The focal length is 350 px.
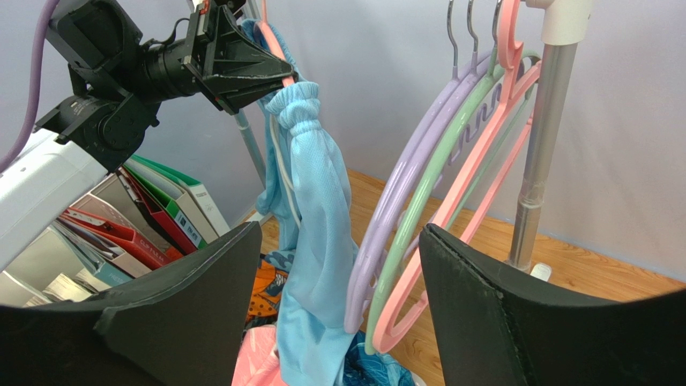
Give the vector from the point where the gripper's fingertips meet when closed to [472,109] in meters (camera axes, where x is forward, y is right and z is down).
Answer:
(0.123, 0.106, -0.082)

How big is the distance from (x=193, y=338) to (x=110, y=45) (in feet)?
1.160

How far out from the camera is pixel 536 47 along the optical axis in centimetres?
49.3

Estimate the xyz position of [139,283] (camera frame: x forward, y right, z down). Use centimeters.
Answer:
(8.4, -4.9, 2.3)

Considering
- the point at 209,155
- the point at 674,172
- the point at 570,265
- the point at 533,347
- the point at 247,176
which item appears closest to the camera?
the point at 533,347

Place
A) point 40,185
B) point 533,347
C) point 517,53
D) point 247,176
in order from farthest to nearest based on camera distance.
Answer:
point 247,176 > point 40,185 > point 517,53 > point 533,347

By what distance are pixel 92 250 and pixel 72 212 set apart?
4.41 inches

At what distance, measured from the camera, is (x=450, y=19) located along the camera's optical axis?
54.6 centimetres

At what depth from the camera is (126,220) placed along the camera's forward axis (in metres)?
0.486

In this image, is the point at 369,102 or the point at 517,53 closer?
the point at 517,53

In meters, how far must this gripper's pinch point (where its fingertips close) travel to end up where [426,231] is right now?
0.038

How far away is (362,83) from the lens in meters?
0.738

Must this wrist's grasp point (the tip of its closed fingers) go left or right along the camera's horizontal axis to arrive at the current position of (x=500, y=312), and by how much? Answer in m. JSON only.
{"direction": "right", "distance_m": 0.035}

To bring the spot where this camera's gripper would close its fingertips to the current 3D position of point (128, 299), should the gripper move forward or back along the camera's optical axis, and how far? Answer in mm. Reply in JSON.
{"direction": "back", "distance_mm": 79}

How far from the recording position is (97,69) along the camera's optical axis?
327 mm

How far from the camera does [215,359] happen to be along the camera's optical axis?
0.325 ft

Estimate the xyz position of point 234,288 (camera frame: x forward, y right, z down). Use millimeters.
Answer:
(116, -35, 33)

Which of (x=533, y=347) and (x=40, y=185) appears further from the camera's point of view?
(x=40, y=185)

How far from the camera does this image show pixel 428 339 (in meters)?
0.606

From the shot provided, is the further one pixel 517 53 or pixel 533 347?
pixel 517 53

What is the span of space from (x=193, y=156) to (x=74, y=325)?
31.12 inches

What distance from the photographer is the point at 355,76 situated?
73.7 cm

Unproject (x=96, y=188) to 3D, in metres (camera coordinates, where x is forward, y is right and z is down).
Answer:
(0.625, -0.442, -0.005)

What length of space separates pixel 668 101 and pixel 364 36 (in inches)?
18.68

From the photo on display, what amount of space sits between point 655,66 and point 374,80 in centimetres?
43.7

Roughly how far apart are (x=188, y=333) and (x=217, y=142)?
0.793 metres

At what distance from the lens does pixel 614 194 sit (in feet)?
1.901
